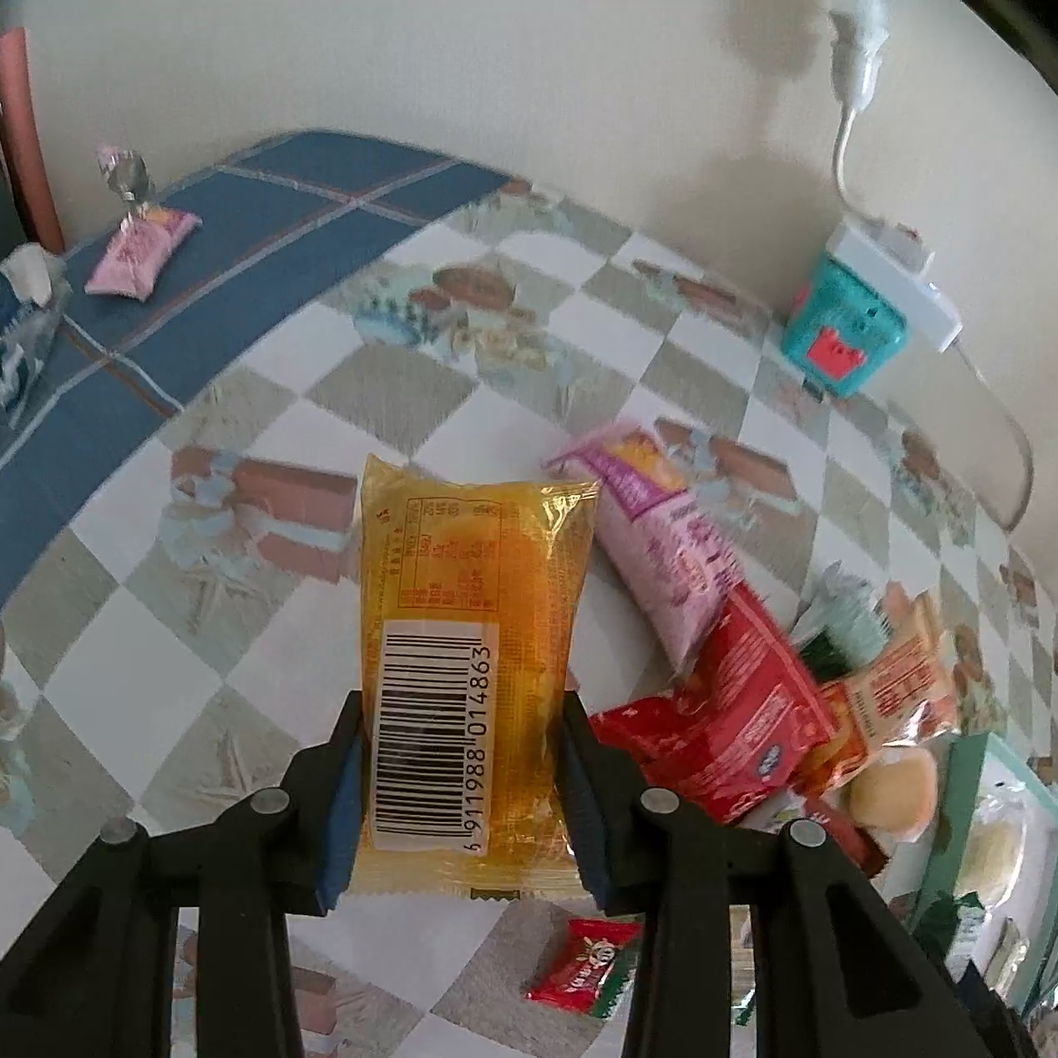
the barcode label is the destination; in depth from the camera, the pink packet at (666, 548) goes closer
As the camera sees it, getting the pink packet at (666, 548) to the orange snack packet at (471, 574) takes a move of 7.6 cm left, 1.0 cm down and 7.6 cm back.
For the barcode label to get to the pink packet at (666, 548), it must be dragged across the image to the right.
